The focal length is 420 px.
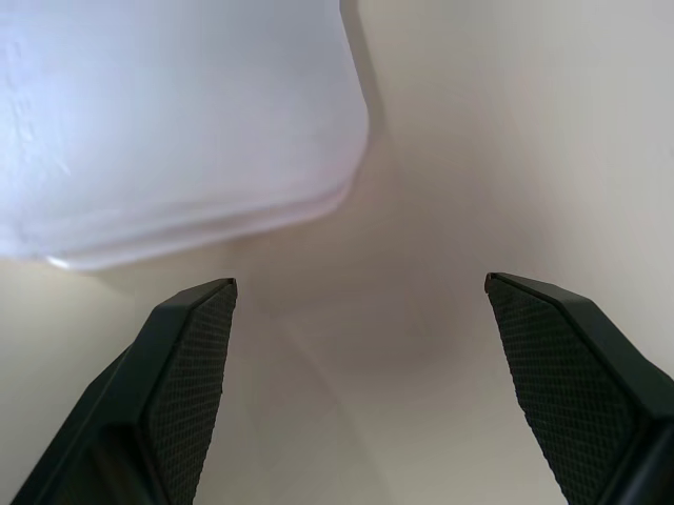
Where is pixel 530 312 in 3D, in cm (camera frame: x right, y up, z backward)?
(4.0, -1.2, -8.3)

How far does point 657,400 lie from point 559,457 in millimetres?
21

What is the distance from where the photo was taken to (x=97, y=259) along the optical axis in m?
0.096

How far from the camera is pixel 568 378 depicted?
0.071 meters

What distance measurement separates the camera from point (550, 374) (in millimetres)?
76

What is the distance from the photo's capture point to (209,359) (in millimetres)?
79

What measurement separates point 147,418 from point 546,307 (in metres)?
0.068

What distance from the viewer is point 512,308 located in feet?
0.298

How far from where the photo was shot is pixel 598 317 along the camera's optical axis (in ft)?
0.223

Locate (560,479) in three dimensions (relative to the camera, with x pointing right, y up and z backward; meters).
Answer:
(0.039, -0.039, -0.071)

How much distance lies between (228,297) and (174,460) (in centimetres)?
3.8

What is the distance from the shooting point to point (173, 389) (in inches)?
2.43

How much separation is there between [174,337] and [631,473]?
71 millimetres

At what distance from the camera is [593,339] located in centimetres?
6.4

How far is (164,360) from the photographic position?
0.062 meters

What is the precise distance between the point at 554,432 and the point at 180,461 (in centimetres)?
6.4

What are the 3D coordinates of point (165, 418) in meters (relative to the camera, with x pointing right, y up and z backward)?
(-0.024, -0.024, -0.060)
